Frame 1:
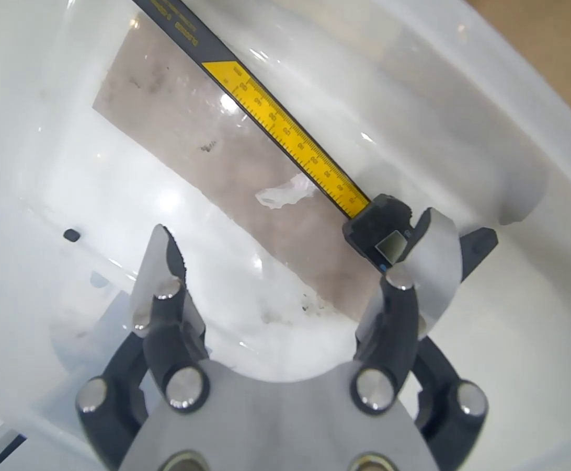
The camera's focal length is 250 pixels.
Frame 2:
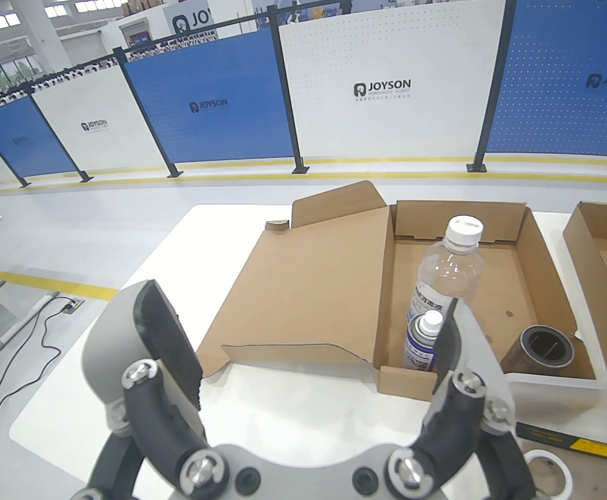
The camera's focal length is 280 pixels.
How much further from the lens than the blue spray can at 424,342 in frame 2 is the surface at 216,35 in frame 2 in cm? about 199.6cm
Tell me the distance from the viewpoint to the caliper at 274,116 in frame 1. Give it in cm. about 12.0cm
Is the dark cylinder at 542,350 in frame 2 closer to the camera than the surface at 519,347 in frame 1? no
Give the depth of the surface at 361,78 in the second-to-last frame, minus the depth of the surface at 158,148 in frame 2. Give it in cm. -291.1cm
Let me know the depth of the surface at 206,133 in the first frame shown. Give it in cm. about 13.4cm
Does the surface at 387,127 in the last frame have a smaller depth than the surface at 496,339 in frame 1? no
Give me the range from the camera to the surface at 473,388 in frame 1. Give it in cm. about 7.0cm
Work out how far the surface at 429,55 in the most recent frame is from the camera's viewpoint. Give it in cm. about 191.4cm
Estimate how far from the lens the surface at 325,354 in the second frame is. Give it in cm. about 29.8cm
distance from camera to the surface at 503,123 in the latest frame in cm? about 202.3cm
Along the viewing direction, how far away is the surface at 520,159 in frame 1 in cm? about 12.4cm
